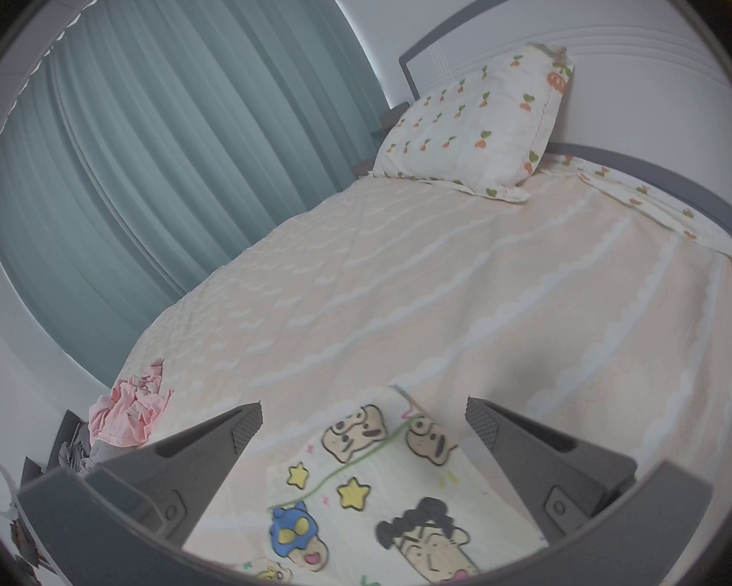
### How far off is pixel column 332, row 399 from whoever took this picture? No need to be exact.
19 centimeters

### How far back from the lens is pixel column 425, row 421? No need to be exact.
14 centimeters

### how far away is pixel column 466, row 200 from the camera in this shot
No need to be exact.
36 centimeters

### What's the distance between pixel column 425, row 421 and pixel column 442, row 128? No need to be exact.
63 centimeters

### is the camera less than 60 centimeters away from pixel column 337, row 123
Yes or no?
no

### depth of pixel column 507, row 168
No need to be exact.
31 centimeters

